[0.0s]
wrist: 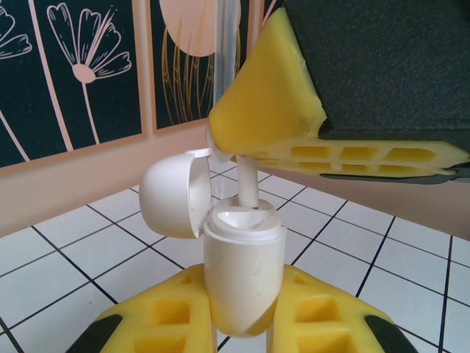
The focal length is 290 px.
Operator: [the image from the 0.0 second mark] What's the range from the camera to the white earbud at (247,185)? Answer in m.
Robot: 0.09m, roughly.
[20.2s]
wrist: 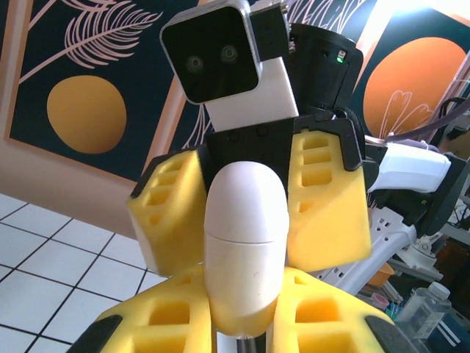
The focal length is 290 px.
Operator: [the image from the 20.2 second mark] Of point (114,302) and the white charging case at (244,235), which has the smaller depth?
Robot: the white charging case at (244,235)
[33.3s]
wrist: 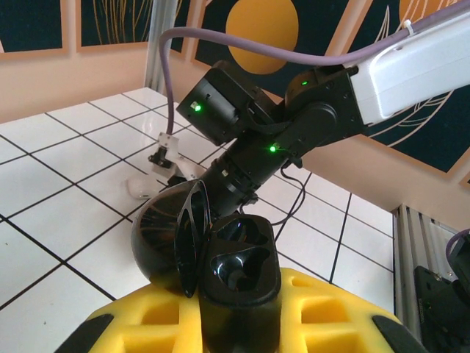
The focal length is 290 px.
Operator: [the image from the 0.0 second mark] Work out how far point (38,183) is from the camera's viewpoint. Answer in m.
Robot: 0.51m.
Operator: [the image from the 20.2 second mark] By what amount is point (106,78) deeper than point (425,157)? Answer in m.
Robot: It's 0.27m farther away.
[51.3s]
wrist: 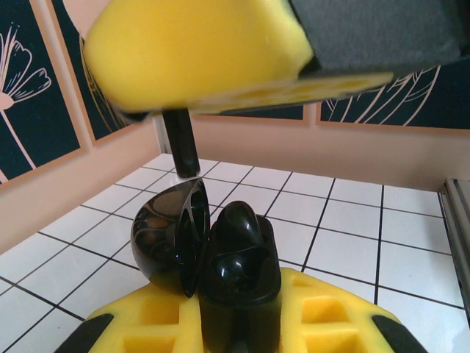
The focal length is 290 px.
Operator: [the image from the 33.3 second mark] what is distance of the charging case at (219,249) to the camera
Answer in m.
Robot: It's about 0.08m away.
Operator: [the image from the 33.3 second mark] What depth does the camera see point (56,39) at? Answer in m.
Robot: Looks like 0.53m.
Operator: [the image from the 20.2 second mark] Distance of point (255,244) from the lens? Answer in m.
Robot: 0.06m from the camera.
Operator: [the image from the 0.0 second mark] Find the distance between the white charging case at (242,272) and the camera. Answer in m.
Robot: 0.07m.
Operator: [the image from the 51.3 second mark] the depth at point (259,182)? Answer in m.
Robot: About 0.67m.
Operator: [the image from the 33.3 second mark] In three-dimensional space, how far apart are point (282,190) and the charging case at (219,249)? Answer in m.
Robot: Roughly 0.52m.
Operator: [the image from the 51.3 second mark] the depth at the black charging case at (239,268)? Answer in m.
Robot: Depth: 0.08m.
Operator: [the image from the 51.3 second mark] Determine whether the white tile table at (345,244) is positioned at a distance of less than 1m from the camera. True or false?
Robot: true
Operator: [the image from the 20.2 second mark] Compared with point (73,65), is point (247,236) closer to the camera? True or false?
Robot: true
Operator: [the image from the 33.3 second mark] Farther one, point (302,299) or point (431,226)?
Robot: Point (431,226) lies farther out.
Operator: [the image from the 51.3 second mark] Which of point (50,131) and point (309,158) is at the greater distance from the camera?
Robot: point (309,158)
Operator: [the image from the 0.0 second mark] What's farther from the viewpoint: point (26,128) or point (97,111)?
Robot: Point (97,111), it's more distant.
